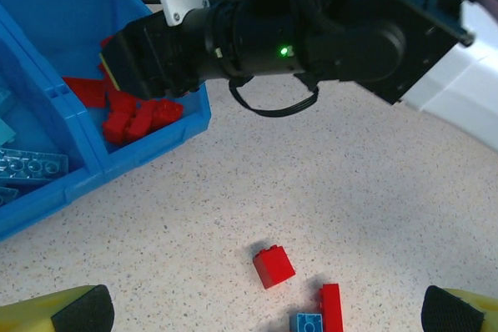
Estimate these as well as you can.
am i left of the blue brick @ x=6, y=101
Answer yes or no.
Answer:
no
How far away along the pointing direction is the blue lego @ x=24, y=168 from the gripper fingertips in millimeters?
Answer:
241 millimetres
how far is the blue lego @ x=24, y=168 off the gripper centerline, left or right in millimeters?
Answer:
left 260 millimetres
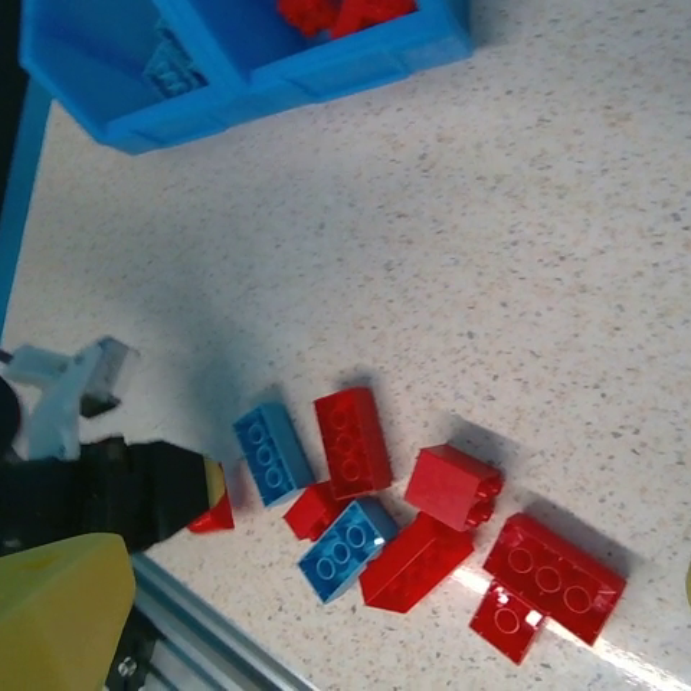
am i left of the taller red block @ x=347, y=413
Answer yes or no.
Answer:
no
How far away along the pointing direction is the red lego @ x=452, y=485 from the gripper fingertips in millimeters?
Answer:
168 millimetres
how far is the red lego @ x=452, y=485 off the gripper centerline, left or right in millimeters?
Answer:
right 26 millimetres
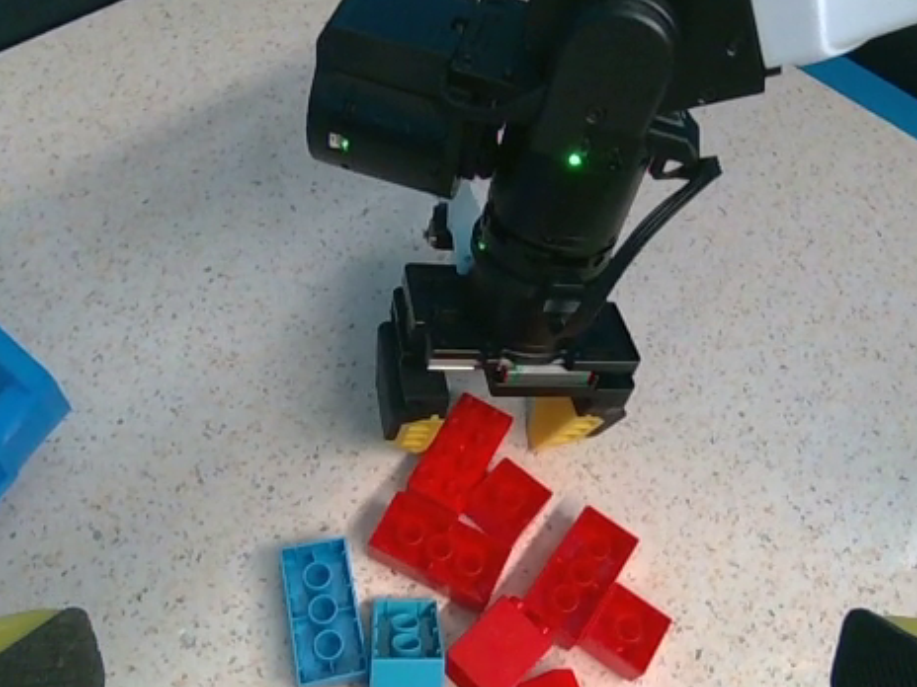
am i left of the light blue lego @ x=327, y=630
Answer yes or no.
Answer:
no
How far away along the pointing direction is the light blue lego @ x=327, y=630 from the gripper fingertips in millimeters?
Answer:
185 millimetres
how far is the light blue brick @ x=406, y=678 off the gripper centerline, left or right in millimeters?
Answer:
left 26 millimetres
